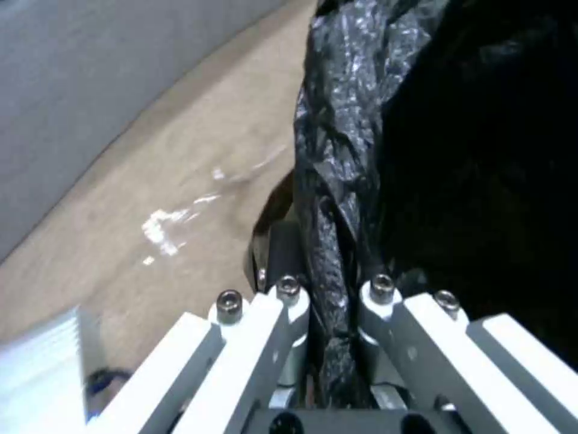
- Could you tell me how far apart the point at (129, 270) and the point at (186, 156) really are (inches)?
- 6 in
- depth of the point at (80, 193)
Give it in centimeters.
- 40 cm
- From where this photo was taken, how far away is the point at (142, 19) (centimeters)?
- 39 cm
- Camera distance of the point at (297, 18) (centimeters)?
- 57 cm
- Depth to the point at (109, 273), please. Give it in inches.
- 14 in
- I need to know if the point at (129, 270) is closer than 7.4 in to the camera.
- no
